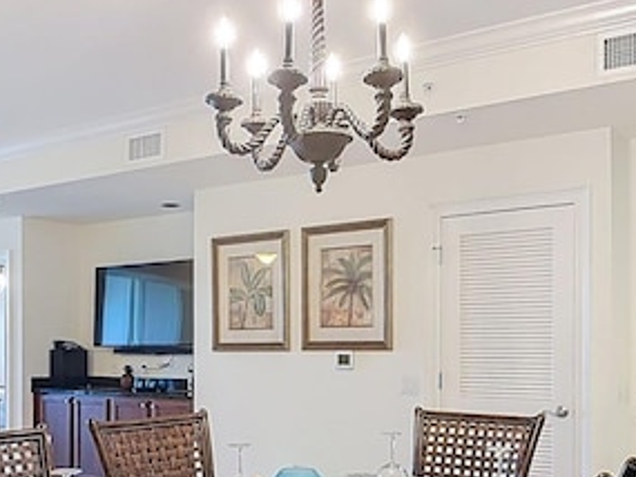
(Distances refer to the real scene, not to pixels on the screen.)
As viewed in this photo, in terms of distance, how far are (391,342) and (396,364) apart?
0.14 m

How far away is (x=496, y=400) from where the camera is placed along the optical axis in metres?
5.07

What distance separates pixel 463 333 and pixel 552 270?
653mm

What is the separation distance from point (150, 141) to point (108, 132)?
1.37 ft

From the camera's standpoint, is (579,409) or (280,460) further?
(280,460)

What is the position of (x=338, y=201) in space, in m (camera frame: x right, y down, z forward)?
(0.12, -0.23, 5.75)

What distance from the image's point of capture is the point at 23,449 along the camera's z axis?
2656mm

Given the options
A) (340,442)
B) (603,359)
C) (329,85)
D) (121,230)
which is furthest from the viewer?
(121,230)

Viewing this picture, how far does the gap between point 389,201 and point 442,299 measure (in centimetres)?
72

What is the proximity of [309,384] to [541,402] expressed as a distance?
5.28 ft

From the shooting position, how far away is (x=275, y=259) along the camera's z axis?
19.7 ft

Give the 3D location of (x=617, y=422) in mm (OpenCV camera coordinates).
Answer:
(1670, 1040, 4836)

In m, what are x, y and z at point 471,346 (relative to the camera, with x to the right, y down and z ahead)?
(0.92, 0.66, 5.20)

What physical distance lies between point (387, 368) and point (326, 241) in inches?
37.1

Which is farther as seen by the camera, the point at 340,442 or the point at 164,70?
the point at 340,442

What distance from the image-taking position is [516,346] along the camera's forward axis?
5032mm

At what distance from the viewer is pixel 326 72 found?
271 centimetres

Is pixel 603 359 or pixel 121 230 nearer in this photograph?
pixel 603 359

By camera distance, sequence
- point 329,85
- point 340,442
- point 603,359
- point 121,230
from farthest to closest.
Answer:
1. point 121,230
2. point 340,442
3. point 603,359
4. point 329,85

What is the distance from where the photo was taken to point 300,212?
591cm

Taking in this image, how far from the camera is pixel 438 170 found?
17.7 ft

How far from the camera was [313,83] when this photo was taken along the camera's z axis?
2.96 metres

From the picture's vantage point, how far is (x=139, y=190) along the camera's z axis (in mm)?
6438
